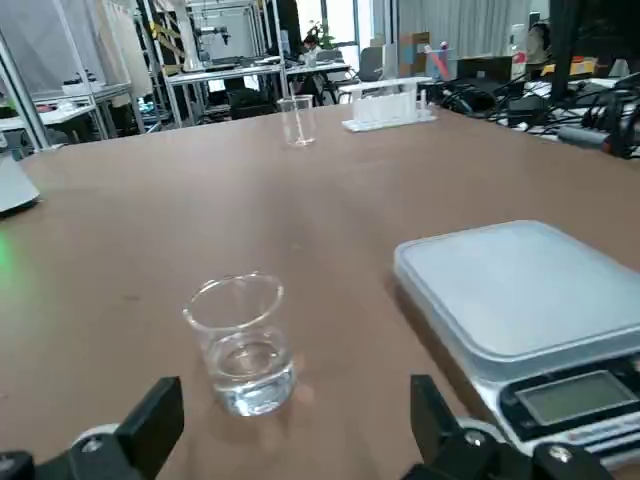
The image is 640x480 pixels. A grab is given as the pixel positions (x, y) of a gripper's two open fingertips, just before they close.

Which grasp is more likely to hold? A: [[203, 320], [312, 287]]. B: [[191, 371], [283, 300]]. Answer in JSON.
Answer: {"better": "B", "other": "finger_hits_object"}

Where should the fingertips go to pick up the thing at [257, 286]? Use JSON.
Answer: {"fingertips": [[179, 358], [303, 321]]}

